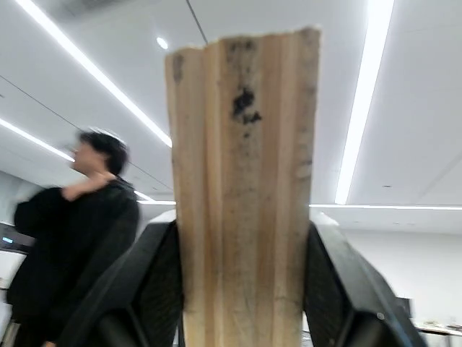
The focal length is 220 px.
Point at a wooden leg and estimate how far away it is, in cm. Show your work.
Pixel: (242, 144)
Edges: (174, 186), (310, 186)
Size in pixels = 310 − 174 = 136 px
True size ≈ 4.5 cm
Depth = focal length × true size / size in pixels = 220 × 4.5 / 136 = 7.3 cm
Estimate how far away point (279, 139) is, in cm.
6.6
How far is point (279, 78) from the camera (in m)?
0.063
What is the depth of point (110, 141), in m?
1.098
